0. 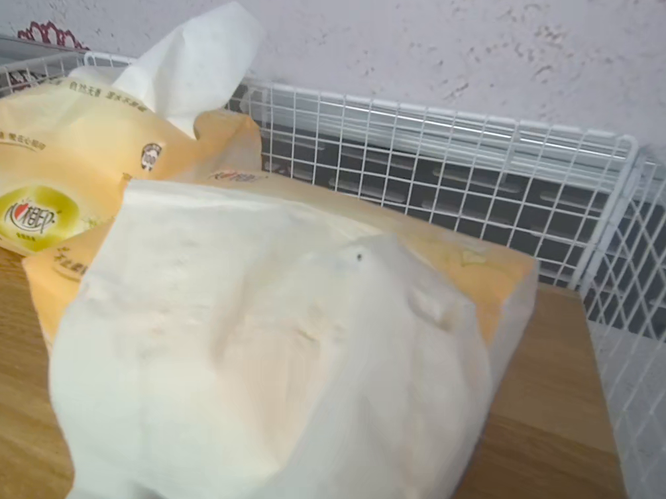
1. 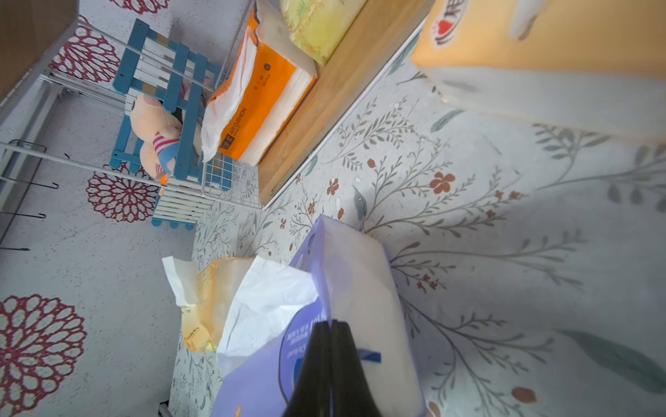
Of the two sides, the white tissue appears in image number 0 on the left.
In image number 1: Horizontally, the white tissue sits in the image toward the left.
